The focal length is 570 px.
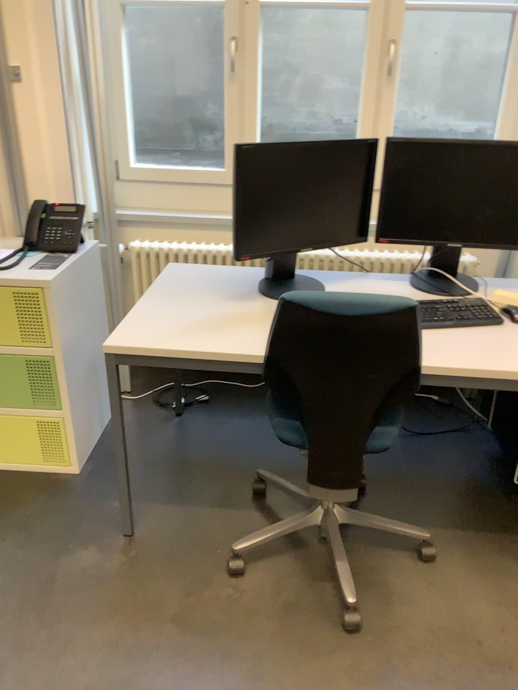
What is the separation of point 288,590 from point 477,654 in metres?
0.55

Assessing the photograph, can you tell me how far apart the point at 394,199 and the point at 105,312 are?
4.30 feet

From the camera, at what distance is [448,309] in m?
1.88

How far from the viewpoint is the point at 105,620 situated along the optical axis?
1657 mm

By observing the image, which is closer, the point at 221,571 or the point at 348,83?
the point at 221,571

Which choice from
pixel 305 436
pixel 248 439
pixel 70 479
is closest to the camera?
pixel 305 436

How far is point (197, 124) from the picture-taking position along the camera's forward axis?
455 centimetres

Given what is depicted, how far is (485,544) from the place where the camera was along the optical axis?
76.6 inches

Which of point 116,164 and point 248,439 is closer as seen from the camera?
point 248,439

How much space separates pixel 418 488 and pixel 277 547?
637mm

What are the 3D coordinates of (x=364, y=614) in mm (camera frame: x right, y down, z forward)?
(313, 817, 1683)

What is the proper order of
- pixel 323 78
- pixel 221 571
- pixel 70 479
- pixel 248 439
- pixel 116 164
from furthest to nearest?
pixel 323 78 > pixel 116 164 > pixel 248 439 > pixel 70 479 > pixel 221 571

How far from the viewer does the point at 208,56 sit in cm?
436

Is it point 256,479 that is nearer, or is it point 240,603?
point 240,603

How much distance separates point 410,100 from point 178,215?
8.13 feet

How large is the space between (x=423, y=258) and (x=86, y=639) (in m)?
1.92

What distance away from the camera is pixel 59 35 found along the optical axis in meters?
2.23

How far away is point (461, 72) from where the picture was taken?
422cm

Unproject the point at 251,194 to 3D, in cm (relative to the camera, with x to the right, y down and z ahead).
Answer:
(-2, -45, 181)

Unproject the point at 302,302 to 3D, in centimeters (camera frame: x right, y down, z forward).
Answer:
(11, -9, 142)

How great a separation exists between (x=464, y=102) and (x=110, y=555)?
402 centimetres

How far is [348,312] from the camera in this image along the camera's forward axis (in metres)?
1.39

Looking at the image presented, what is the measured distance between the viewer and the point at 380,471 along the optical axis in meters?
2.30
